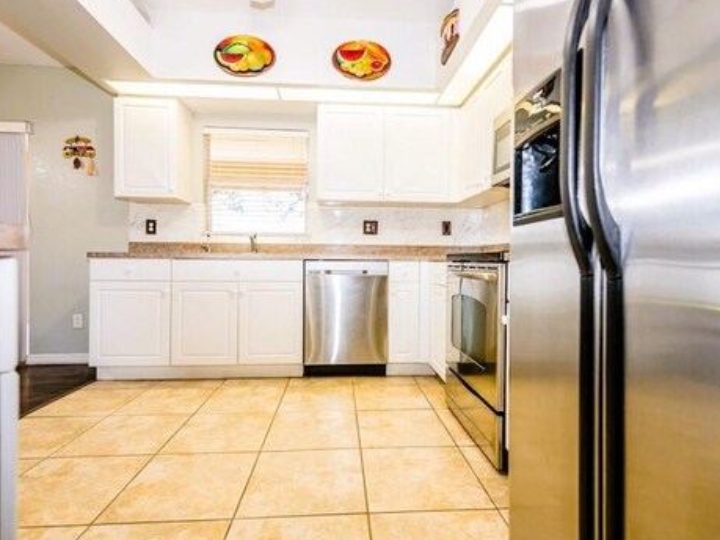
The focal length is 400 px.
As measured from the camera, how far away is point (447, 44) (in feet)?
8.87

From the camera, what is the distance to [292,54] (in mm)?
2986

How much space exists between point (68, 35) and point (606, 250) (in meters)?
3.09

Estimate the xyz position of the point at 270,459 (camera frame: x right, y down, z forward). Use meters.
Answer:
(-0.40, 0.85, 1.83)

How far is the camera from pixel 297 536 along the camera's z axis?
1.33 m

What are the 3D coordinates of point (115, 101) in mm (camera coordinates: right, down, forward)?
(-1951, -1350, 3205)

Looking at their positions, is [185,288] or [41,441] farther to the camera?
[185,288]

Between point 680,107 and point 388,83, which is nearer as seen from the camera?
point 680,107

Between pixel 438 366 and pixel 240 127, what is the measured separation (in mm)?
2669

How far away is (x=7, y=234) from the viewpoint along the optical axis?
619 millimetres

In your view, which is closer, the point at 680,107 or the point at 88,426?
the point at 680,107

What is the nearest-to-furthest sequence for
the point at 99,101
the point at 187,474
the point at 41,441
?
the point at 187,474
the point at 41,441
the point at 99,101

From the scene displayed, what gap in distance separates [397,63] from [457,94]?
52 centimetres

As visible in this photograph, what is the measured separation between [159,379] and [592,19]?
130 inches

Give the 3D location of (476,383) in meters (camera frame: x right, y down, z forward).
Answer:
(0.56, 0.55, 1.97)

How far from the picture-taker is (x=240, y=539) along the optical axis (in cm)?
132

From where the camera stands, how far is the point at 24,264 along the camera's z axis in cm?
349

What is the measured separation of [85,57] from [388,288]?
2590mm

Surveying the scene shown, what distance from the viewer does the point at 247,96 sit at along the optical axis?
3250 mm

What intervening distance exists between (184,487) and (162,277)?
1.76 m

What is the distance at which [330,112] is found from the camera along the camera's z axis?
130 inches

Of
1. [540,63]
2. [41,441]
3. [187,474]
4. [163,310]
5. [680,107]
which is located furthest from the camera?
[163,310]

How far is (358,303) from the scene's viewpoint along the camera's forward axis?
3.07 meters
